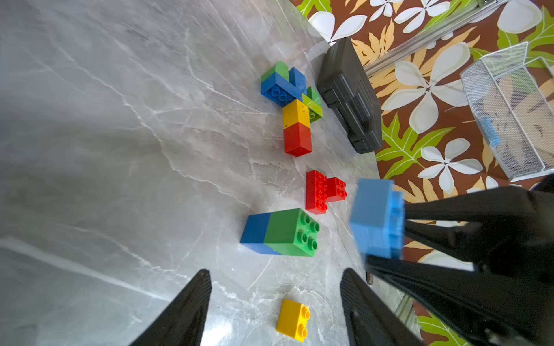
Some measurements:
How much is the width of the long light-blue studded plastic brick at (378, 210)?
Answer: 3.1 cm
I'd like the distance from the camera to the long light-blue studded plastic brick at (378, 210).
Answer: 10.7 cm
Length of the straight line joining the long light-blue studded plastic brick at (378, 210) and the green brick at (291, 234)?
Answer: 8.2 cm
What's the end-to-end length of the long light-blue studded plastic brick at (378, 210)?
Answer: 4.4 cm
